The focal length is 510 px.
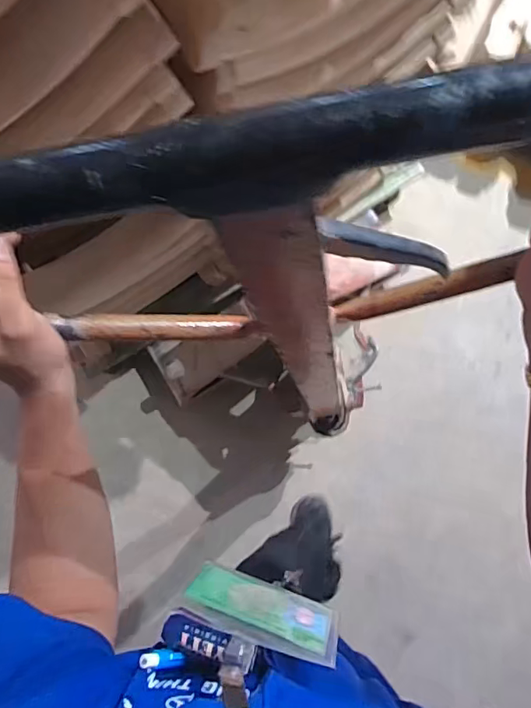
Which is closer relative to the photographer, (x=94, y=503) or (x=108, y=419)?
(x=94, y=503)

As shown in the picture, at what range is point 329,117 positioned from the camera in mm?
179

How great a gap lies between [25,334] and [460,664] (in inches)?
55.28

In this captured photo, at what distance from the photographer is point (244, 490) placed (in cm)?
139.1

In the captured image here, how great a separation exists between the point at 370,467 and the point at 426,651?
48.2 centimetres

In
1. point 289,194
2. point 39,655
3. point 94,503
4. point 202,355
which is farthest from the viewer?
point 202,355

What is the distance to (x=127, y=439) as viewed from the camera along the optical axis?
142.3 centimetres

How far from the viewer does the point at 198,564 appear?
1.355 meters

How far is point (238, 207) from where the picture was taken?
21.1 centimetres

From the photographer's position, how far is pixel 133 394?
4.654ft

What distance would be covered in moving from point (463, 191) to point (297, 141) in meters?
1.354

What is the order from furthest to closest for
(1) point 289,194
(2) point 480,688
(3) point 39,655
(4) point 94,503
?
(2) point 480,688, (4) point 94,503, (3) point 39,655, (1) point 289,194

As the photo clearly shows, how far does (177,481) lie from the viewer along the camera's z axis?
4.631 ft

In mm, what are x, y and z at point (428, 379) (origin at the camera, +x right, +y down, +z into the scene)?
(420, 65, 1316)

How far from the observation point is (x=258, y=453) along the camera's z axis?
1398 millimetres

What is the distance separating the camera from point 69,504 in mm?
391

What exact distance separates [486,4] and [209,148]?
155.3cm

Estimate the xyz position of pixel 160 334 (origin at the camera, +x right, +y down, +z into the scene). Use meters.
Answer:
(-0.079, -0.015, 0.386)

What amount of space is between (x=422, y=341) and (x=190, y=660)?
1.110 metres

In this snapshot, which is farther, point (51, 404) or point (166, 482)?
point (166, 482)

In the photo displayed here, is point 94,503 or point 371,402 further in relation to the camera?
point 371,402

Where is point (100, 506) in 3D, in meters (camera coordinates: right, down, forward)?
(-0.134, 0.124, 0.415)

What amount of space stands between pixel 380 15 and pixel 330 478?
3.453 feet
